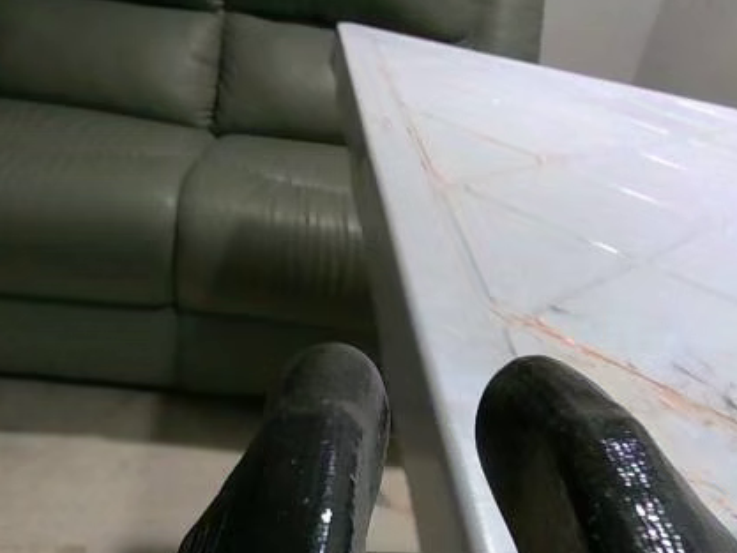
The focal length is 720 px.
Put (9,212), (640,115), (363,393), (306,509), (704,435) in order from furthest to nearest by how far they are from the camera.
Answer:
(9,212), (640,115), (704,435), (363,393), (306,509)

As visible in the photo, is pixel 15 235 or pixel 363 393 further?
pixel 15 235

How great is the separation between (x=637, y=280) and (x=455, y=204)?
101 millimetres

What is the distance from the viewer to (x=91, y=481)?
1.01 metres

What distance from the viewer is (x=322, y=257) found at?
1005 millimetres

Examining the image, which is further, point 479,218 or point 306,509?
point 479,218

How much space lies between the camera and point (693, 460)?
22.2 centimetres

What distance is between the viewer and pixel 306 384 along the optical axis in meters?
0.08

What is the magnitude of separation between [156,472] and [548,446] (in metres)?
1.06

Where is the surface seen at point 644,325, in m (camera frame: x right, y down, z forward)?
(0.117, 0.021, 0.300)

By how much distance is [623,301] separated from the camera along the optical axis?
1.040 ft

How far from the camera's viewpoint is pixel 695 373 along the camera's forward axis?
27.1cm

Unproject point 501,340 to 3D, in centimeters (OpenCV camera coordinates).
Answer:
(4.9, 2.4, 26.2)

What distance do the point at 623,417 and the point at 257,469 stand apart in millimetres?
40

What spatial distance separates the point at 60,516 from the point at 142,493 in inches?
4.27

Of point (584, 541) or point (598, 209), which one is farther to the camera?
point (598, 209)

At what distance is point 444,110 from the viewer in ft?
1.85

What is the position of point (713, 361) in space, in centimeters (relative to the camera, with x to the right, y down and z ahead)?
(13.9, 3.4, 28.4)

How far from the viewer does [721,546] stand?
0.200ft

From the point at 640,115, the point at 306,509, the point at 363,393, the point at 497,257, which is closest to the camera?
the point at 306,509

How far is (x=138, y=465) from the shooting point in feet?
3.44

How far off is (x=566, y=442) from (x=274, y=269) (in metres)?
0.94
